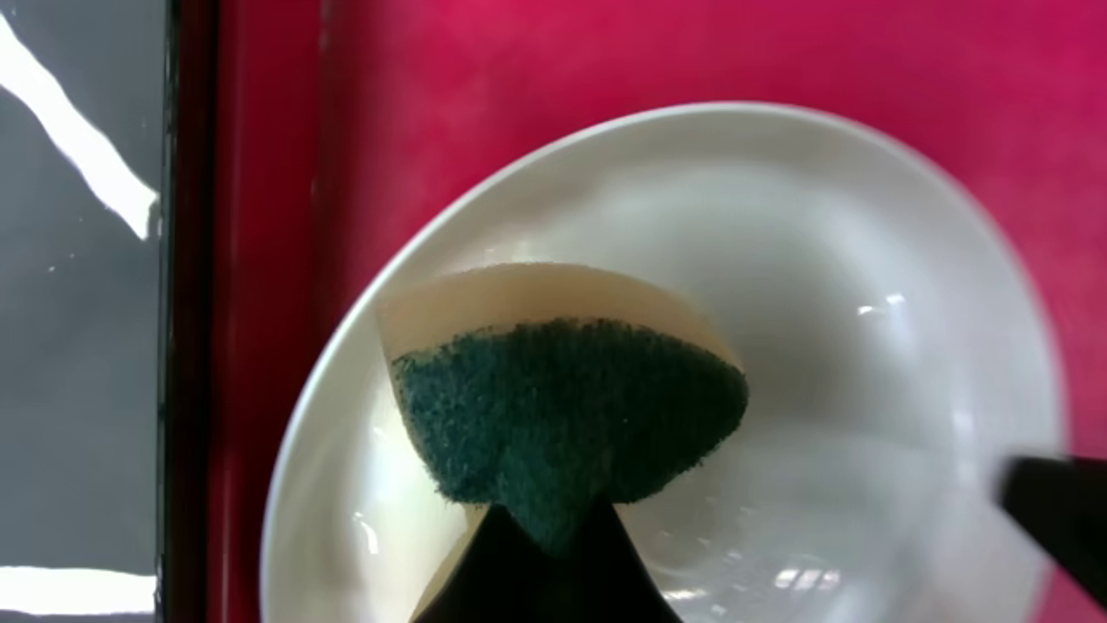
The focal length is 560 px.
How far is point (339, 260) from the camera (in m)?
0.116
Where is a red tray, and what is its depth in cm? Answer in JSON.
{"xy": [455, 80], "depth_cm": 11.7}
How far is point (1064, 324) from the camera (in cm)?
16.6
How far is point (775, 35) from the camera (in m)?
0.132
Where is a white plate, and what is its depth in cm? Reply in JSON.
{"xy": [755, 205], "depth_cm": 12.8}
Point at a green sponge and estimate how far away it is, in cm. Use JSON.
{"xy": [566, 409], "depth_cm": 7.8}
